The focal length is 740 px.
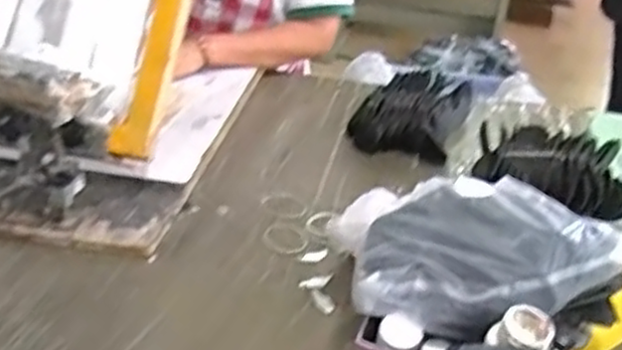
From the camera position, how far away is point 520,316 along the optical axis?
0.60 meters

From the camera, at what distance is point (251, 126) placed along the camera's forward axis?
3.738ft

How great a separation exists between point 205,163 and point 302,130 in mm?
180

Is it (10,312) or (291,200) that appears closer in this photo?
(10,312)

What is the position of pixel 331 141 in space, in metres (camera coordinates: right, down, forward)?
(0.031, -0.050, 1.113)

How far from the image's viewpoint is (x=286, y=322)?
76.4 centimetres

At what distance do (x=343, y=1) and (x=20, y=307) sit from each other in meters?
0.77

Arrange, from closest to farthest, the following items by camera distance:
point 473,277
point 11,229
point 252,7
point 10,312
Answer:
1. point 473,277
2. point 10,312
3. point 11,229
4. point 252,7

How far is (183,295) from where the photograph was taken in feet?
2.60

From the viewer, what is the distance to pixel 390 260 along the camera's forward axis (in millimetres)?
674

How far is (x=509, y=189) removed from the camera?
689 mm

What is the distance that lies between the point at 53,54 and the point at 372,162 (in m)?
0.46

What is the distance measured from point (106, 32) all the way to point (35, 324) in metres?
0.38

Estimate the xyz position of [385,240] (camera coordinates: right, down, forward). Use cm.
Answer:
(6.9, 6.0, 69.2)

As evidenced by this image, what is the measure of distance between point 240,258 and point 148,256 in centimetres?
10.3

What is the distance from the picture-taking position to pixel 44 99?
810 millimetres

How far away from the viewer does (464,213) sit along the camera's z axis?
67.1 cm

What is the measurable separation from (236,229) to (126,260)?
0.14m

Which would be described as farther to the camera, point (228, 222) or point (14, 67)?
point (228, 222)

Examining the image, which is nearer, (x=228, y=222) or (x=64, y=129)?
(x=64, y=129)

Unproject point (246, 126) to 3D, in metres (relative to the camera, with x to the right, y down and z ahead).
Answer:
(-0.097, -0.074, 1.134)

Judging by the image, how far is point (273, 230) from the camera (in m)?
0.91

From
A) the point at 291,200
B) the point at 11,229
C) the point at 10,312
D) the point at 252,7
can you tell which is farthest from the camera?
the point at 252,7
